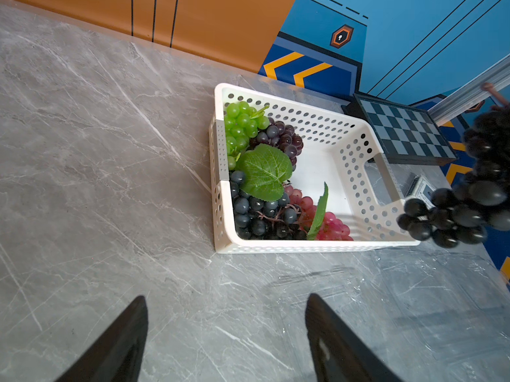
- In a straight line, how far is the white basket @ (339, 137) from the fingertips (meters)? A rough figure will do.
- 0.42 meters.
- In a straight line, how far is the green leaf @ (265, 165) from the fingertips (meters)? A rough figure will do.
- 0.21 meters.
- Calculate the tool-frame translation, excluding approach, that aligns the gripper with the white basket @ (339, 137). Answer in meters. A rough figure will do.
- Right: 0.22 meters; down: 0.03 meters.
